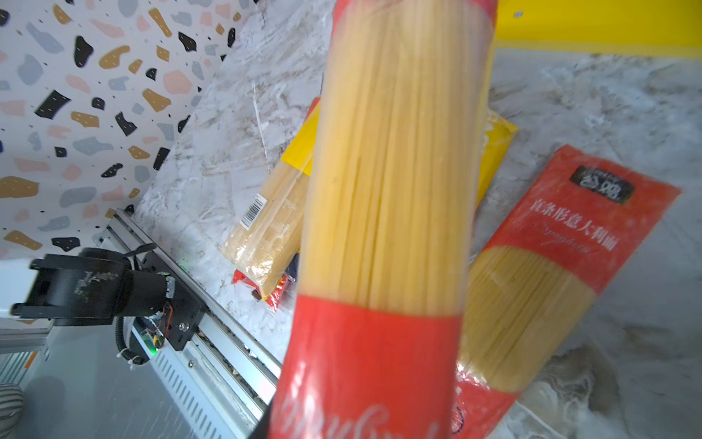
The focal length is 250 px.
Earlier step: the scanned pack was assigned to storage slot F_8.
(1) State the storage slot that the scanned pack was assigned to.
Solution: slot F_8
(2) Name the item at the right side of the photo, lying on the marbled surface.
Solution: a pack of spaghetti
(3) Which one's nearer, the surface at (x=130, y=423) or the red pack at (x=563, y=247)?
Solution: The red pack at (x=563, y=247).
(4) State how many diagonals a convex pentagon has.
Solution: A convex pentagon has five diagonals.
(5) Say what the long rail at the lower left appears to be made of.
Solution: It appears to be made of metal.
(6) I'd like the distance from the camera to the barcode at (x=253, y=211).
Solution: Roughly 11.2 inches.
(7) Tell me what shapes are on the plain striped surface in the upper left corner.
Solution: It isn't striped; it has terrazzo-like speckles.
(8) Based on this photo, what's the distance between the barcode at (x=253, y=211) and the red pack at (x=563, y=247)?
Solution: Roughly 11.7 inches.
